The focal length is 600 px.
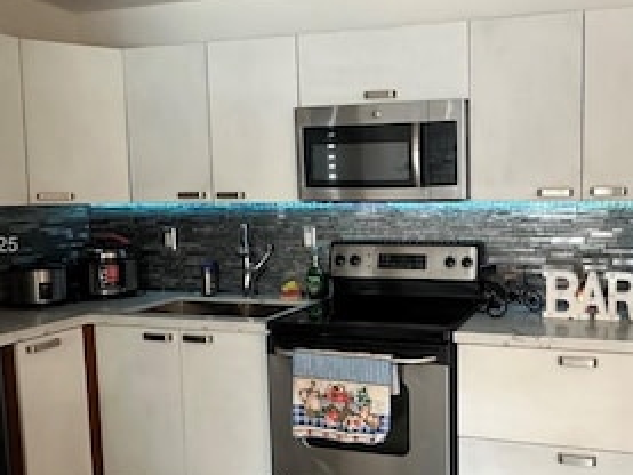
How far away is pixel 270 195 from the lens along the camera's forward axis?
2917 mm

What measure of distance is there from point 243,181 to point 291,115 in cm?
40

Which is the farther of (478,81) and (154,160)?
(154,160)

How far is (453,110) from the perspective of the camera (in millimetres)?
2434

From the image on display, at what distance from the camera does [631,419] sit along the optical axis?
1.94 m

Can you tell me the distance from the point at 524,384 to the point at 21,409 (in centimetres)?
202

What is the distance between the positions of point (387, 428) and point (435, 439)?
0.19 meters

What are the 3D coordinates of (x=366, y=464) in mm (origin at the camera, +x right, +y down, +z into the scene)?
(224, 910, 2384)

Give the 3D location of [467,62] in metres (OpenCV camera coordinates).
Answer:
(0.65, -0.73, 2.42)

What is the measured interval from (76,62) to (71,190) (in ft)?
2.00

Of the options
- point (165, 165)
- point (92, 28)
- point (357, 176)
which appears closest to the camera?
point (357, 176)

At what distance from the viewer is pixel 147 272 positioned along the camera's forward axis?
3688mm

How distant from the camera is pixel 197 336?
279 cm

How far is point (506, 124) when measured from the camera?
7.73ft

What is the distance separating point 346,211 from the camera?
3.07 meters

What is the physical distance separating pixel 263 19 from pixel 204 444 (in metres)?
2.12

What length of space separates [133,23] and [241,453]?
2426 millimetres

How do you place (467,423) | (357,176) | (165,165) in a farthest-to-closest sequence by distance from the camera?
(165,165)
(357,176)
(467,423)

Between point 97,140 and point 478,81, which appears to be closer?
point 478,81

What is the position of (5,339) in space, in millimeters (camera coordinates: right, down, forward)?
(-1150, 401, 2680)

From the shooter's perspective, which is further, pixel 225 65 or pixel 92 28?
pixel 92 28

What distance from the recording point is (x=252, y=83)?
2.91m

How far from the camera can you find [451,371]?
2.23 m
